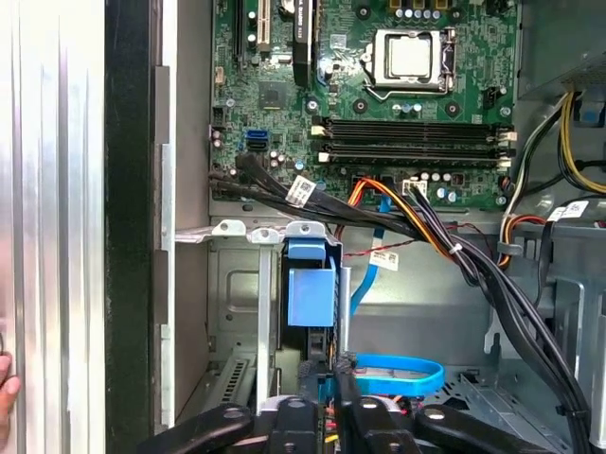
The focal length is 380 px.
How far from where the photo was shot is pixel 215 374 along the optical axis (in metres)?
0.313

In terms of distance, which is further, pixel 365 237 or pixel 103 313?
pixel 365 237

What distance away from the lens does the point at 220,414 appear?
0.105 metres

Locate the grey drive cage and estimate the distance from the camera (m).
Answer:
(238, 285), 0.323 m

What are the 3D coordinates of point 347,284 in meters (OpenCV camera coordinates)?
(0.022, 0.025, 0.180)

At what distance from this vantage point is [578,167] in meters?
0.313

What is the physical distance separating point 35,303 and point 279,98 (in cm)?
27.9

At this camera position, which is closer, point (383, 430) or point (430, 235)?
point (383, 430)

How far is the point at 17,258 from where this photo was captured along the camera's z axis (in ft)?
1.072

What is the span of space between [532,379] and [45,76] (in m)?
0.464

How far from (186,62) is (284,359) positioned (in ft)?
0.638

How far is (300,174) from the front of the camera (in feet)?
0.989

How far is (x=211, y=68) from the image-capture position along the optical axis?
0.994 feet

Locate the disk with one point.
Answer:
(311, 296)

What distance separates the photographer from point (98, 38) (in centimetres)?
31.8

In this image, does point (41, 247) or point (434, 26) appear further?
point (41, 247)

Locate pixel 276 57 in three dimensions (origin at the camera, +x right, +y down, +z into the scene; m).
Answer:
(-0.020, -0.140, 0.299)

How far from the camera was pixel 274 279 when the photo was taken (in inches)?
6.92

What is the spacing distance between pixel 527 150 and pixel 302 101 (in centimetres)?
18.5
